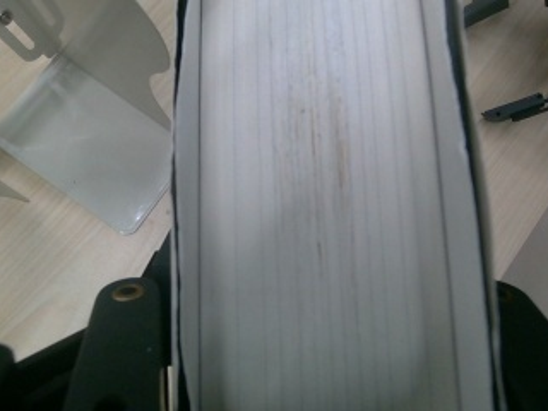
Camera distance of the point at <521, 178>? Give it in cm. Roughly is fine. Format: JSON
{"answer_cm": 32}
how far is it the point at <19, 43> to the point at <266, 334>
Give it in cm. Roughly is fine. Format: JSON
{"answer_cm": 29}
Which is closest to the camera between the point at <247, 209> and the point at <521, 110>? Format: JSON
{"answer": "point at <247, 209>"}
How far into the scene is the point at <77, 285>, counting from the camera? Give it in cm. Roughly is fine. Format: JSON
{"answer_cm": 26}
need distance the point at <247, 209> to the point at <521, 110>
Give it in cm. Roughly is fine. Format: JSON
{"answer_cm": 30}
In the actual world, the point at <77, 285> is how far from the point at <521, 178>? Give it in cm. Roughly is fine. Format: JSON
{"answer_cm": 36}
